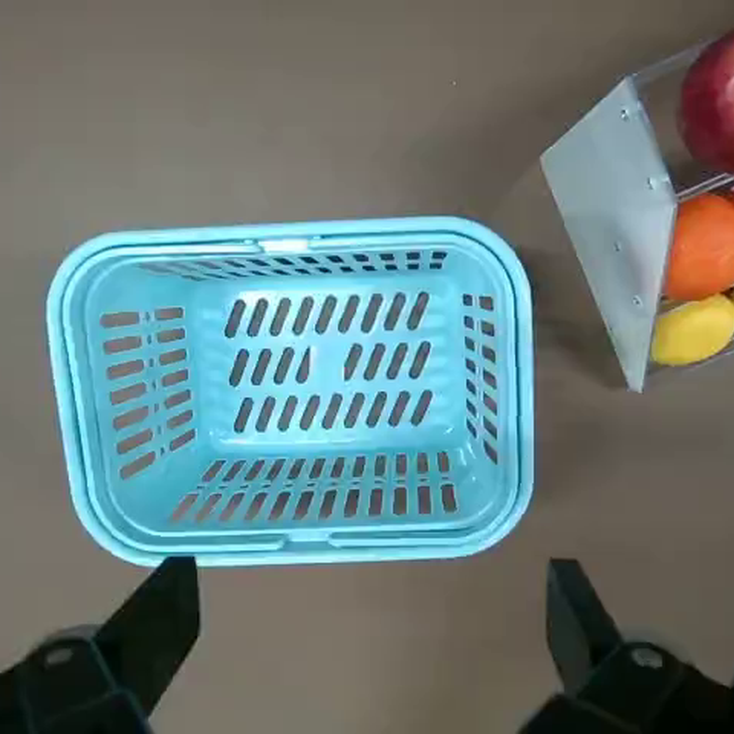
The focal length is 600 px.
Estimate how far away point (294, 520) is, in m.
0.44
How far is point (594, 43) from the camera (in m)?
0.53
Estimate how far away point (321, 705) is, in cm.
63.2
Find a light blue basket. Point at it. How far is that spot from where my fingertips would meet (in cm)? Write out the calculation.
Where the fingertips would meet: at (376, 568), depth ≈ 15.6 cm
Light blue basket: at (285, 393), depth ≈ 58.1 cm
Forward = object depth - fingertip depth = 58.1 - 15.6 = 42.5 cm
Right of the fingertips ≈ -11.2 cm
Down from the fingertips ≈ -3.3 cm
Straight-line distance = sqrt(forward^2 + right^2 + down^2) = sqrt(42.5^2 + (-11.2)^2 + (-3.3)^2) = 44.1 cm
